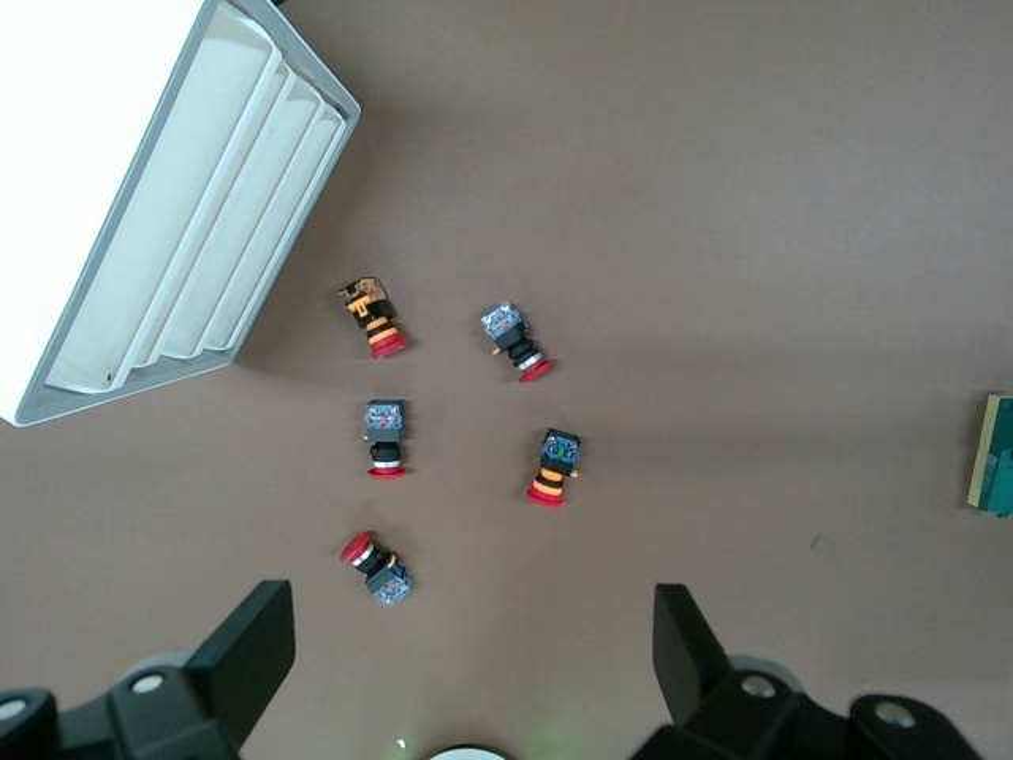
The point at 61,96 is 0.286 m above the table.
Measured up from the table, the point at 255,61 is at 0.218 m.
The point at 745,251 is 0.000 m above the table.
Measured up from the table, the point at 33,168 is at 0.286 m.
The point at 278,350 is 0.000 m above the table.
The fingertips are 0.476 m off the table.
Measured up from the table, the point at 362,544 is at 0.022 m.
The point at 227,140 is 0.209 m above the table.
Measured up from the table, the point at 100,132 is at 0.286 m.
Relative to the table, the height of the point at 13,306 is 0.287 m.
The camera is 0.626 m above the table.
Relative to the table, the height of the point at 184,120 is 0.255 m.
